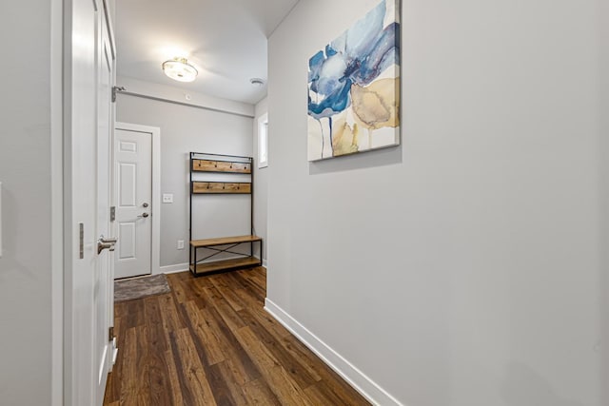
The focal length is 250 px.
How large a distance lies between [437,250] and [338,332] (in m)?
0.90

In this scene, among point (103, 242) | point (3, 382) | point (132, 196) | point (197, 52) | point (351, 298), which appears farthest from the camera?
point (132, 196)

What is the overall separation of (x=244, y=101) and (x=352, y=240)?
3.38 metres

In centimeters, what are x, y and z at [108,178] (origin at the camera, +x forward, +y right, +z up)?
(146, -113, 14)

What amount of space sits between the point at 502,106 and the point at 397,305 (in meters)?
0.98

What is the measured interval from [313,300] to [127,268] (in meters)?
2.80

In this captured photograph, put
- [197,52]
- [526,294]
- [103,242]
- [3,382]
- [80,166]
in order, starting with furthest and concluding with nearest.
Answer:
[197,52] > [103,242] > [526,294] > [80,166] > [3,382]

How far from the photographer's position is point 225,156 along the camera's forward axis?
13.0 feet

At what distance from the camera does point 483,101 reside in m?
0.96

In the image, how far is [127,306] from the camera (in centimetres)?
250

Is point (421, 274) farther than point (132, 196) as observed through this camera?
No

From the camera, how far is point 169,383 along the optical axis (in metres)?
1.50

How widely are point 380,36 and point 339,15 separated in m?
0.49

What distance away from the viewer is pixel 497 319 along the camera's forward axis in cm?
93

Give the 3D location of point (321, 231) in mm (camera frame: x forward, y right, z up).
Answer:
(1791, 118, -203)

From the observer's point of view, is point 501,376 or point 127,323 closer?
point 501,376

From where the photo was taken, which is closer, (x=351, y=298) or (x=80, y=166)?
(x=80, y=166)

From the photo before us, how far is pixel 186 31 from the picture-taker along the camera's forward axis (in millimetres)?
2379

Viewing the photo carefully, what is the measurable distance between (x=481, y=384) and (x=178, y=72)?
137 inches

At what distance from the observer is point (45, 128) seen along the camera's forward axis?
20.7 inches

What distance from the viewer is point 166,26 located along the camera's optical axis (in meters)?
2.30

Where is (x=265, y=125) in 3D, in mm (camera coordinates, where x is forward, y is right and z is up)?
(3994, -626, 1238)

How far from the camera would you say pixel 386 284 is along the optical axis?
133 centimetres
